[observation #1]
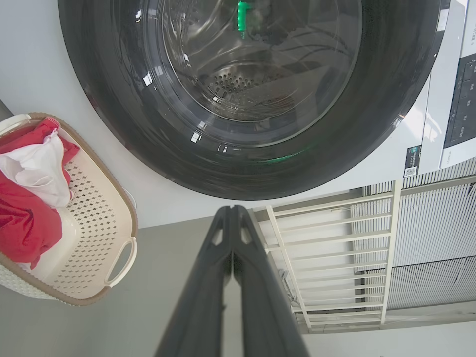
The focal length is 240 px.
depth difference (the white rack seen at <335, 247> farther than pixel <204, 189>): 145.8 cm
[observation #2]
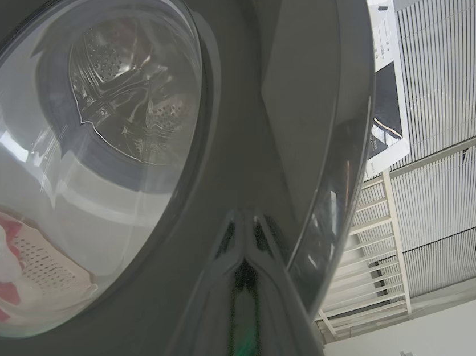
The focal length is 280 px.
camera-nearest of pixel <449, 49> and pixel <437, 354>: pixel <449, 49>
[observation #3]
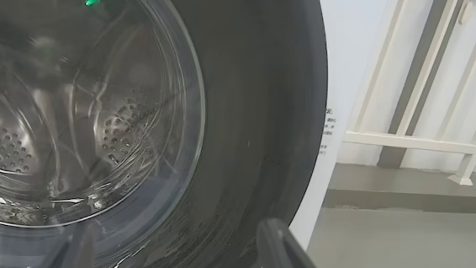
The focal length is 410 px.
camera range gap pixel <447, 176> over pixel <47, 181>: 151.0 cm
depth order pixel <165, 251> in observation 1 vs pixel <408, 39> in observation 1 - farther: pixel <165, 251> in observation 1
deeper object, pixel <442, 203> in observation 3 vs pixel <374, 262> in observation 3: pixel <442, 203> in observation 3
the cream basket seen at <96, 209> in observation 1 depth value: 52.8 cm
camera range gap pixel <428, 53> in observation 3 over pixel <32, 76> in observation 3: 132.6 cm
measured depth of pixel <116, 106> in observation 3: 37.0 cm
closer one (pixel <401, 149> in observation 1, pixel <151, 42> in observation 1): pixel <151, 42> in observation 1
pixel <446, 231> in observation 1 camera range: 178.3 cm
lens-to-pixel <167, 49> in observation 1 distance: 39.4 cm
